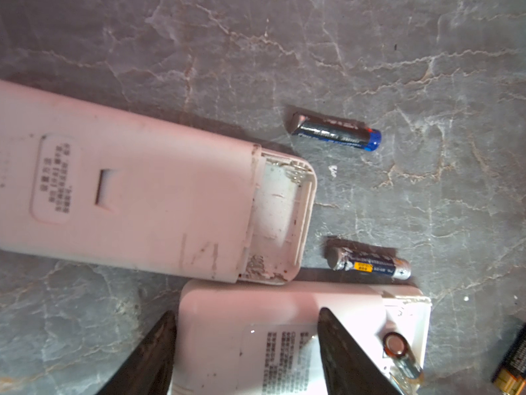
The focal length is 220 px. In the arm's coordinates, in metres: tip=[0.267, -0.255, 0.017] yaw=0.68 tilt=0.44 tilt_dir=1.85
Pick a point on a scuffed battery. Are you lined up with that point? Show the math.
Scuffed battery: pixel (368, 264)
Going straight down, the gripper lands at: (245, 324)
Gap right in the picture ≈ 0.061 m
Gap up in the picture ≈ 0.019 m
Picture right, in the arm's axes = (cos(yaw), sin(yaw)) = (cos(0.68), sin(0.68)) = (0.778, 0.629)
Picture up, in the arm's axes = (-sin(yaw), cos(yaw)) = (-0.629, 0.778)
Move = gap right * picture right + gap up * picture up = 0.061 * (0.778, 0.629) + 0.019 * (-0.629, 0.778) = (0.036, 0.053) m
Target = tip + move = (0.267, -0.255) + (0.036, 0.053) = (0.303, -0.202) m
Distance to move = sqrt(0.036^2 + 0.053^2) = 0.064 m
Lined up (within 0.02 m)? 0.064 >= 0.02, so no
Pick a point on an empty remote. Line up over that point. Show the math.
Empty remote: pixel (104, 183)
Going straight down, the gripper lands at: (245, 324)
Gap right in the picture ≈ -0.051 m
Gap up in the picture ≈ 0.055 m
Picture right, in the arm's axes = (cos(yaw), sin(yaw)) = (cos(0.68), sin(0.68)) = (0.778, 0.629)
Picture up, in the arm's axes = (-sin(yaw), cos(yaw)) = (-0.629, 0.778)
Move = gap right * picture right + gap up * picture up = -0.051 * (0.778, 0.629) + 0.055 * (-0.629, 0.778) = (-0.074, 0.011) m
Target = tip + move = (0.267, -0.255) + (-0.074, 0.011) = (0.193, -0.244) m
Distance to move = sqrt((-0.074)^2 + 0.011^2) = 0.075 m
Lined up already (within 0.02 m)? 0.075 >= 0.02, so no
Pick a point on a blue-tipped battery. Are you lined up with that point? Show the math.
Blue-tipped battery: pixel (335, 135)
Going straight down, the gripper lands at: (245, 324)
Gap right in the picture ≈ 0.043 m
Gap up in the picture ≈ 0.075 m
Picture right, in the arm's axes = (cos(yaw), sin(yaw)) = (cos(0.68), sin(0.68)) = (0.778, 0.629)
Picture up, in the arm's axes = (-sin(yaw), cos(yaw)) = (-0.629, 0.778)
Move = gap right * picture right + gap up * picture up = 0.043 * (0.778, 0.629) + 0.075 * (-0.629, 0.778) = (-0.014, 0.085) m
Target = tip + move = (0.267, -0.255) + (-0.014, 0.085) = (0.253, -0.170) m
Distance to move = sqrt((-0.014)^2 + 0.085^2) = 0.086 m
Lined up (within 0.02 m)? 0.086 >= 0.02, so no
